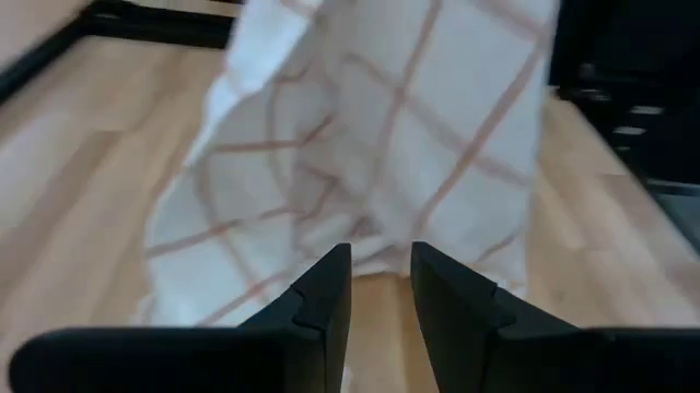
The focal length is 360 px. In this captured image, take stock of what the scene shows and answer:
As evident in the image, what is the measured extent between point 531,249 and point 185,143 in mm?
377

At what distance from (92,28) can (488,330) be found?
69.1 cm

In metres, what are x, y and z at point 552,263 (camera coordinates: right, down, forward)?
(0.190, 0.060, 0.333)

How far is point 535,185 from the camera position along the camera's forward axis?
0.41 metres

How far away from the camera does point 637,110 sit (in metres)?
0.64

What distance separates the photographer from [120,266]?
0.28 m

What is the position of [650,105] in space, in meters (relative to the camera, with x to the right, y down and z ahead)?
(0.533, -0.171, 0.628)

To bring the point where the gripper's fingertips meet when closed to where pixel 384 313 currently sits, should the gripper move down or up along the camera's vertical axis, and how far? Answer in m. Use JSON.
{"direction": "down", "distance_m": 0.070}

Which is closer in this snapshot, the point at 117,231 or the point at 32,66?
the point at 117,231

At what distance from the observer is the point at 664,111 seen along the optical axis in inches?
24.86

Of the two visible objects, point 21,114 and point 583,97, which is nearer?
point 21,114

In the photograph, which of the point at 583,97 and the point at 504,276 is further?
the point at 583,97

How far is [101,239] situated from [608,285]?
1.473 feet

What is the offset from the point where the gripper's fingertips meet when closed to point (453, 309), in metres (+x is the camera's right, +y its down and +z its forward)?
(0.011, 0.004, -0.035)

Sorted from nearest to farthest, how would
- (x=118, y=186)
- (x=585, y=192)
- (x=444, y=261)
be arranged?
(x=444, y=261), (x=118, y=186), (x=585, y=192)

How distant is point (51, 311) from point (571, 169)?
1.766 feet

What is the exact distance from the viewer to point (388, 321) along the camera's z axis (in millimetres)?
273

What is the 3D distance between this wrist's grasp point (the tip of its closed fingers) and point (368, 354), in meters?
0.17

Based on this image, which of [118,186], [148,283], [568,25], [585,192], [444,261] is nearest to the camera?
[444,261]

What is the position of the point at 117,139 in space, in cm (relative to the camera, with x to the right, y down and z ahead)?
(-25.3, -6.6, 37.8)

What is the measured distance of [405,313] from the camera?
27.9cm

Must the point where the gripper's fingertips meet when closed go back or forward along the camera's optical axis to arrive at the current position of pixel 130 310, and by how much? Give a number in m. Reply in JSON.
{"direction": "forward", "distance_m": 0.145}

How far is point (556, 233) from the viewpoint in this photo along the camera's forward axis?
36.3 centimetres

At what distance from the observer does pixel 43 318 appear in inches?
9.57

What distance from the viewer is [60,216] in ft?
0.99

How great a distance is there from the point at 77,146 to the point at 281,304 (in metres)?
0.41

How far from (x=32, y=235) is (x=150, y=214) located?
87 mm
